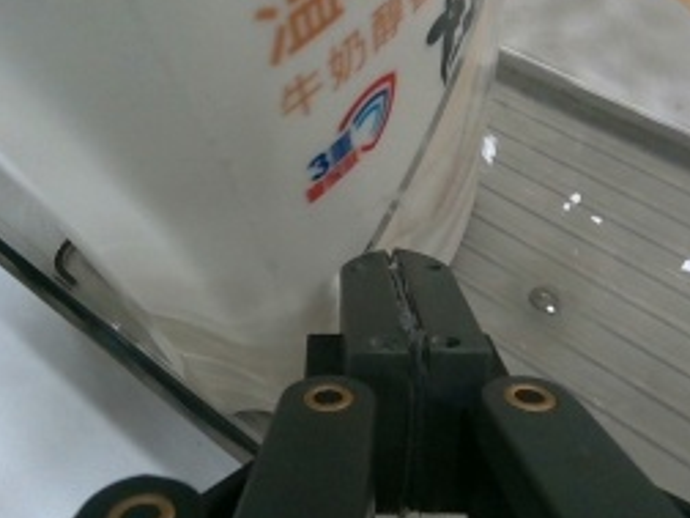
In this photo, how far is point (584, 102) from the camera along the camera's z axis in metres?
0.19

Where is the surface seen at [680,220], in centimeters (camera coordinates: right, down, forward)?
(9.5, -1.1, 16.9)

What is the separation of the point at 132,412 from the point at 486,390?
0.12 m

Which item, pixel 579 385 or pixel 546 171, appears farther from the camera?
pixel 546 171

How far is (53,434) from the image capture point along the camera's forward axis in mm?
159

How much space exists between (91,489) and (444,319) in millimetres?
115

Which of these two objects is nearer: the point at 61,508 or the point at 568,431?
the point at 568,431

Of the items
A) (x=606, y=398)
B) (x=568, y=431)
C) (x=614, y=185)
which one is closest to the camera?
(x=568, y=431)

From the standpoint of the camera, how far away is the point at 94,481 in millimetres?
153

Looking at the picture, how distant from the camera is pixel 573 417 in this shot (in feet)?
0.22

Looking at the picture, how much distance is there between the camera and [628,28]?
0.17 metres

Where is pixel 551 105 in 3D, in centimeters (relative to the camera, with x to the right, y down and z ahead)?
(6.6, -4.9, 19.1)

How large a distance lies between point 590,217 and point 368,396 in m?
0.12

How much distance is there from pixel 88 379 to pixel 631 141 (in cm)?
17.5

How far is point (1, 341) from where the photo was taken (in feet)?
0.57

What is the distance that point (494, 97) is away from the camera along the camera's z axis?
0.638 ft

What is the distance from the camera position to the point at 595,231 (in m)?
0.17

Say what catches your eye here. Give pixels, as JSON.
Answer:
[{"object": "white bottle", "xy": [171, 113]}]
